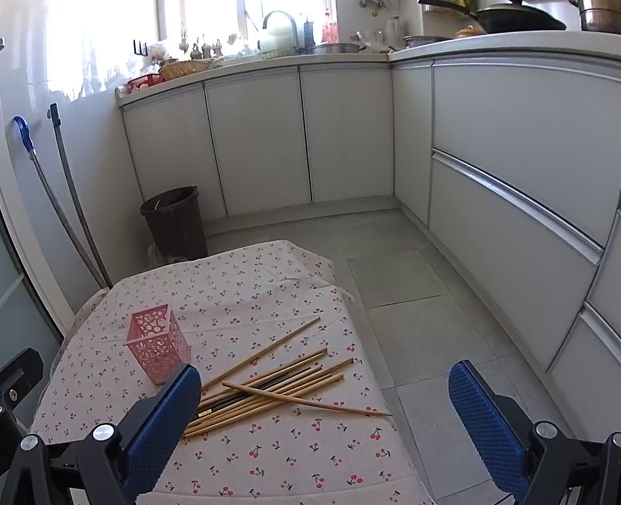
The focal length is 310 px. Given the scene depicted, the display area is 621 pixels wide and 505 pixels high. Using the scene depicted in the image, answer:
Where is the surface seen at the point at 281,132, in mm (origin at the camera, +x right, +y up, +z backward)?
(-127, 522, -1271)

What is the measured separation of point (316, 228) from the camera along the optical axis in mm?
1439

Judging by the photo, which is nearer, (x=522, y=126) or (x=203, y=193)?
(x=522, y=126)

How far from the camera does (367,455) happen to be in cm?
30.1

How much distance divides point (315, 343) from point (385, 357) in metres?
0.355

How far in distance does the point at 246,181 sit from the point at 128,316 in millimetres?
914

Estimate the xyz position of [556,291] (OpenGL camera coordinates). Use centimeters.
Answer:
(50.8, -6.9, -48.8)

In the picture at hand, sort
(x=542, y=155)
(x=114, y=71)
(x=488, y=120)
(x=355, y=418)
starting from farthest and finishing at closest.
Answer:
(x=114, y=71) > (x=488, y=120) > (x=542, y=155) > (x=355, y=418)

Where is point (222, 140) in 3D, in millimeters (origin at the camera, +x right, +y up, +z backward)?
(-384, 493, -1256)

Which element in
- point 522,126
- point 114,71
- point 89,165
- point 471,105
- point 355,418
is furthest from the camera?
point 114,71

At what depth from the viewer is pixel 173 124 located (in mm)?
1184

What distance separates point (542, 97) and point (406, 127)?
773 millimetres

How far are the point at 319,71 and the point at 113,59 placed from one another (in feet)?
3.096

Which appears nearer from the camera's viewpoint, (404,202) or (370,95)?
(370,95)

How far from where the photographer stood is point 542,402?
1.732 ft

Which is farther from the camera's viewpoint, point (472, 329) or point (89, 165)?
point (89, 165)

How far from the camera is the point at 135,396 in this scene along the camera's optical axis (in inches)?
15.81

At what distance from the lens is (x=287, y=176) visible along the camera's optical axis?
4.521ft

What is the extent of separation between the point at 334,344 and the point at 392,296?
21.30 inches

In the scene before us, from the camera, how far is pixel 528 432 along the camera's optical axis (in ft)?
0.192

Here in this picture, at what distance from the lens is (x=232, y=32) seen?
1483 millimetres

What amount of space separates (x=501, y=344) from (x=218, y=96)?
1374 millimetres

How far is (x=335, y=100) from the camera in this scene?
1224 millimetres
